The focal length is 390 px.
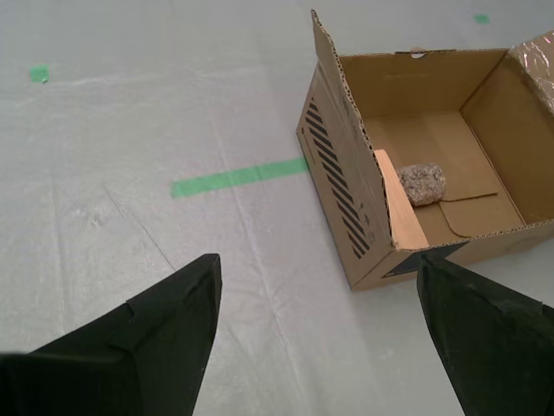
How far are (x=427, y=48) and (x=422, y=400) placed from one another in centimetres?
47.2

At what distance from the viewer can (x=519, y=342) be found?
66 mm

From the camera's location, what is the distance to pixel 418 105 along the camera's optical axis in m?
0.483

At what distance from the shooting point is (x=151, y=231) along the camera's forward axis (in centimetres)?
37.8

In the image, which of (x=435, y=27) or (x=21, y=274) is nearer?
(x=21, y=274)

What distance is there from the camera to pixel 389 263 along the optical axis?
0.317 meters

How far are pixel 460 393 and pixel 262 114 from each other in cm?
41.7

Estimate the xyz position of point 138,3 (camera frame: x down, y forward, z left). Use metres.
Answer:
(-0.274, 0.526, 0.185)

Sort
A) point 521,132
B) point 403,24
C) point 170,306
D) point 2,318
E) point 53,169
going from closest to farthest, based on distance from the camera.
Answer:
point 170,306 < point 2,318 < point 53,169 < point 521,132 < point 403,24

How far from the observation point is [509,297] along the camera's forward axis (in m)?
0.076

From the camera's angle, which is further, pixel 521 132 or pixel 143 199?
pixel 521 132

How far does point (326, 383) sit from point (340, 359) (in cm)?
2.4

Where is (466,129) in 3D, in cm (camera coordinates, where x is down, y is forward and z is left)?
(-10.1, 50.4, -24.5)

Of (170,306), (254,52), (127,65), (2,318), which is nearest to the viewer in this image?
(170,306)

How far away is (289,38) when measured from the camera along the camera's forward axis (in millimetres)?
542

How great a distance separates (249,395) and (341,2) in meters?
0.558

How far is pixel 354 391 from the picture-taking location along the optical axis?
34.2cm

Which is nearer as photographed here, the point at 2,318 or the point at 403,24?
the point at 2,318

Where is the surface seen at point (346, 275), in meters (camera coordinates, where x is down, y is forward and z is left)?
(0.066, 0.389, -0.068)

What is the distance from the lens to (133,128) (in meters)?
0.430

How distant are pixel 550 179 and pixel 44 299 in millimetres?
501

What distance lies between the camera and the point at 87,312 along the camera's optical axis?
1.085 ft

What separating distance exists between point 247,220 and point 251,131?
4.46 inches
